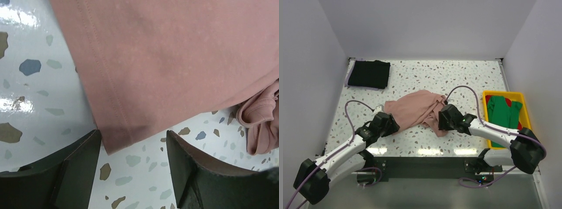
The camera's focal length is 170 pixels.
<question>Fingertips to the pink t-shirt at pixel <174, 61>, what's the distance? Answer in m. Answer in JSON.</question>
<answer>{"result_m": 0.081}</answer>
